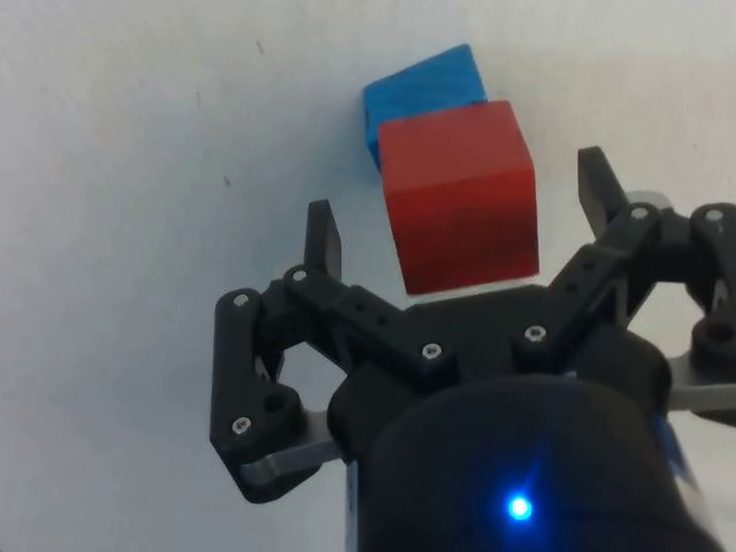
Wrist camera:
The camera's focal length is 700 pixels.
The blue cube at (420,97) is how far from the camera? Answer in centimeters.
27.6 cm
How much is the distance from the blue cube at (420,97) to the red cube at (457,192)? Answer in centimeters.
6.8 cm
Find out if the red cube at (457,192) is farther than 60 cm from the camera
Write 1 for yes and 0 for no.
0
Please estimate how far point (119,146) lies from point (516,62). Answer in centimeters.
18.2 cm
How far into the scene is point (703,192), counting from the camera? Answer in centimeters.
35.0 cm
